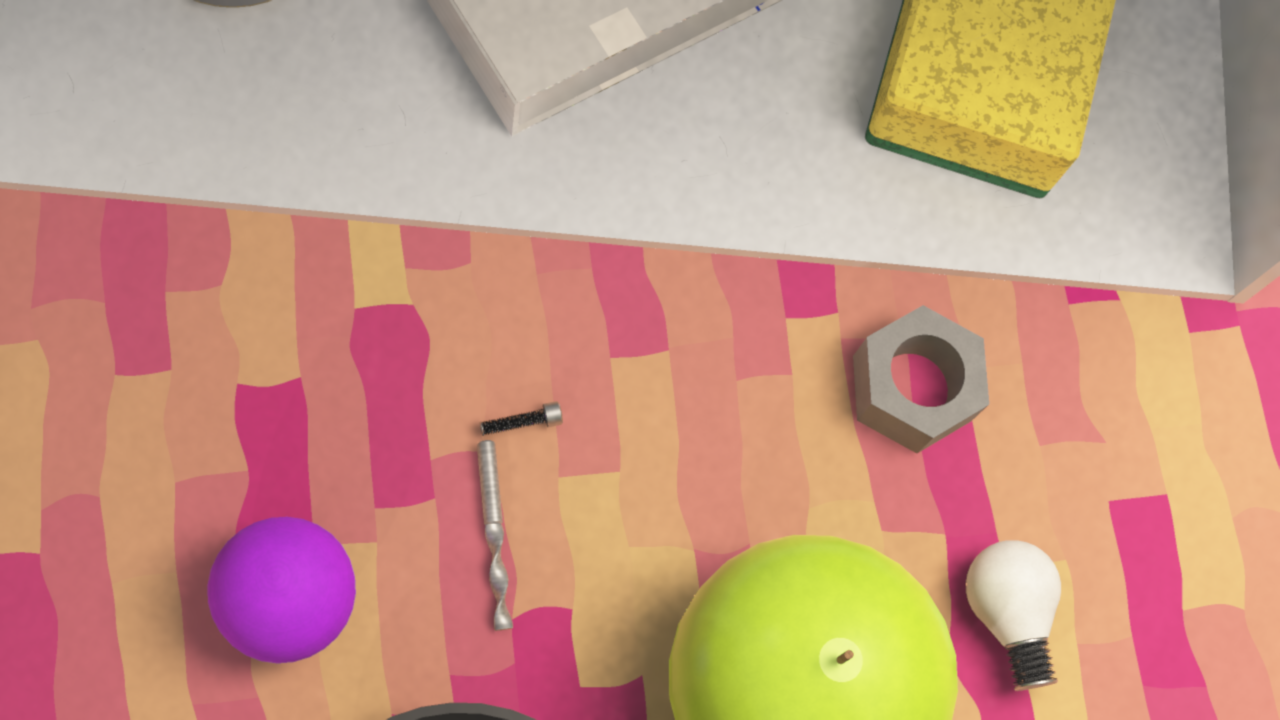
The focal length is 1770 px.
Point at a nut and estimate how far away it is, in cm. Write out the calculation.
Location: (940, 349)
Edges: (857, 416), (983, 340)
Size in pixels = sqrt((983 - 857)**2 + (416 - 340)**2) = 147 px
Real size ~ 4.7 cm
Depth = focal length * real size / size in pixels = 1770 * 4.7 / 147 = 56.6 cm
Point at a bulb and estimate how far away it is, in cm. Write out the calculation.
Location: (1017, 605)
Edges: (977, 615), (1054, 615)
Size in pixels = 1054 - 977 = 77 px
Real size ~ 2.3 cm
Depth = focal length * real size / size in pixels = 1770 * 2.3 / 77 = 52.9 cm
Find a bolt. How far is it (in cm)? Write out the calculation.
Location: (525, 419)
Edges: (480, 428), (561, 412)
Size in pixels = sqrt((561 - 480)**2 + (428 - 412)**2) = 83 px
Real size ~ 2.6 cm
Depth = focal length * real size / size in pixels = 1770 * 2.6 / 83 = 55.4 cm
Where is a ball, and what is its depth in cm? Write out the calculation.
Location: (281, 590)
Edges: (215, 623), (348, 556)
Size in pixels = sqrt((348 - 215)**2 + (623 - 556)**2) = 149 px
Real size ~ 4.2 cm
Depth = focal length * real size / size in pixels = 1770 * 4.2 / 149 = 49.9 cm
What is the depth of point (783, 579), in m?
0.490
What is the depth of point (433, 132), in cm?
58.8
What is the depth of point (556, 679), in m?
0.544
